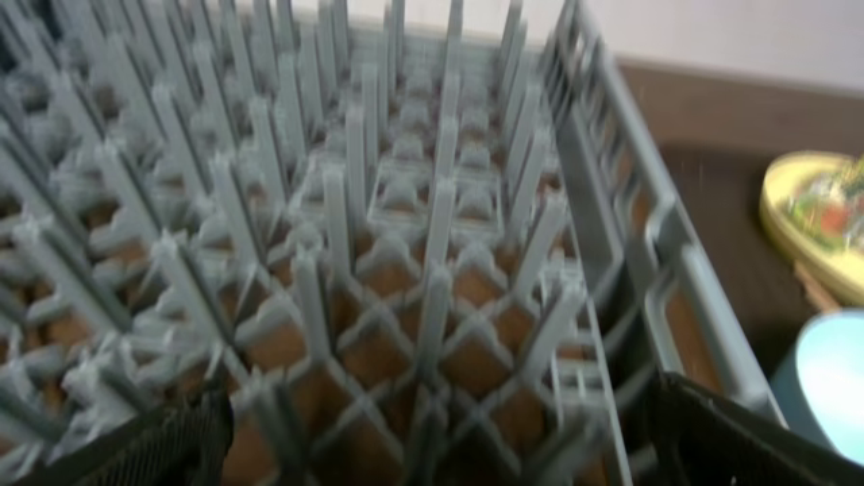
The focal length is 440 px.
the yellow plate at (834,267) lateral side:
right
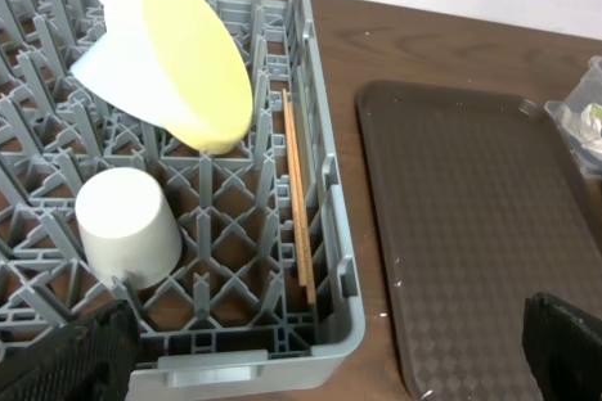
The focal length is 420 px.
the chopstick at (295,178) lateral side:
left
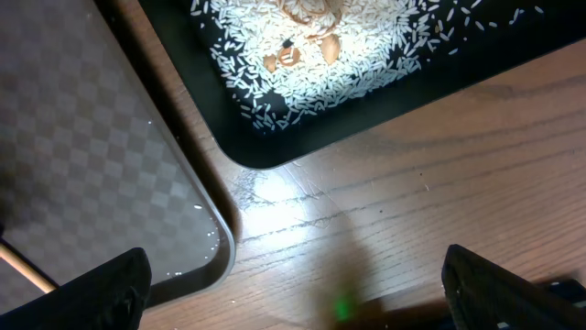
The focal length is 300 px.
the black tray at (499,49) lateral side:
right
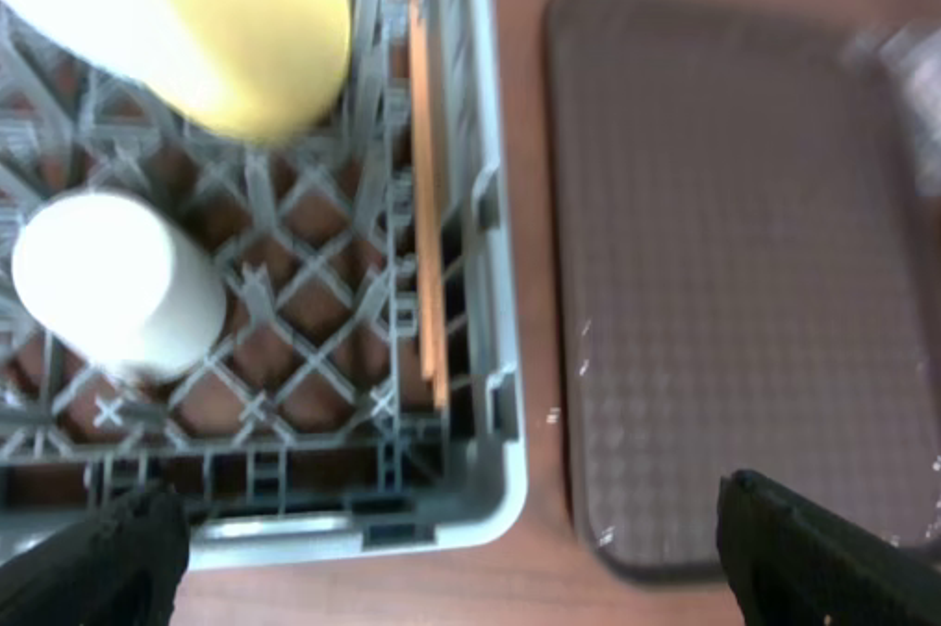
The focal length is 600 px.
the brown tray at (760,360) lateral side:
right
